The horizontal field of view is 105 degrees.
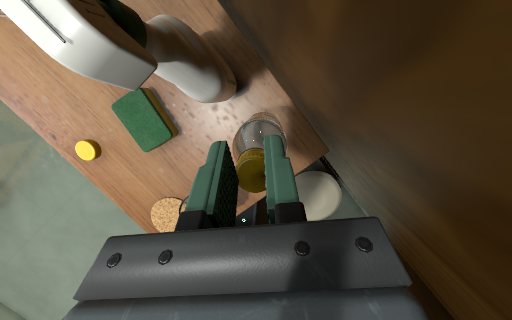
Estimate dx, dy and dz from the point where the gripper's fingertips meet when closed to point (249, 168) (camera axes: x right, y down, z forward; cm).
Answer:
(-0.1, 0.6, 1.4)

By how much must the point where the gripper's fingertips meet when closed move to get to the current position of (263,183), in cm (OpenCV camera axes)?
(1.0, 1.7, 1.7)

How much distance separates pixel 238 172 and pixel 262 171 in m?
0.018

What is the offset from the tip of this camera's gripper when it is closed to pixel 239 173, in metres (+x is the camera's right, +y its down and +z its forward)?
(-0.008, 0.010, 0.015)

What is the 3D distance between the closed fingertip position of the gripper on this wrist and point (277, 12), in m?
0.106

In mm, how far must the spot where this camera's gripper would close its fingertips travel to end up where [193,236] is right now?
72

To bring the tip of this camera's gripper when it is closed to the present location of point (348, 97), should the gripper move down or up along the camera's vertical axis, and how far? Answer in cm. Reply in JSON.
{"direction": "up", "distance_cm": 4.1}

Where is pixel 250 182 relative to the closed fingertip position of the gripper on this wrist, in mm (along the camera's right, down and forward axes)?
(0, 17, 17)

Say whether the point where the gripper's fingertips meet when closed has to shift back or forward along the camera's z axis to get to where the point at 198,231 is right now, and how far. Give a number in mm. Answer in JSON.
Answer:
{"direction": "back", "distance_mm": 63}

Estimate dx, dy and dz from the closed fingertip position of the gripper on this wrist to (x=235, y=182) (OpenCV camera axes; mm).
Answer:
(-10, 14, -3)

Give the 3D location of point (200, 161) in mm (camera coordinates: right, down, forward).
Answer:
(-107, 3, 379)

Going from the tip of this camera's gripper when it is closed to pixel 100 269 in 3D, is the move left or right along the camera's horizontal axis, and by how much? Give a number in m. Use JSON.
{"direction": "left", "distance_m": 0.046}

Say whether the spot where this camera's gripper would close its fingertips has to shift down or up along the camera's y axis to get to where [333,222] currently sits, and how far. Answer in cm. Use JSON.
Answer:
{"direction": "down", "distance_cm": 2.0}

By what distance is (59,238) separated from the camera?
4.966 ft

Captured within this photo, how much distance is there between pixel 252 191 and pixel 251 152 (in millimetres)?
30

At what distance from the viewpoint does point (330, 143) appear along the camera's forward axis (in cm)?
40.1

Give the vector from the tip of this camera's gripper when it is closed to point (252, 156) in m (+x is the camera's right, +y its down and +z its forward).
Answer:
(0.001, -0.003, 0.011)

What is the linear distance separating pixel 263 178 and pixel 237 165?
0.022m

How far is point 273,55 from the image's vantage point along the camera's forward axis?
0.282 m

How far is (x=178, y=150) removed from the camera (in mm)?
375
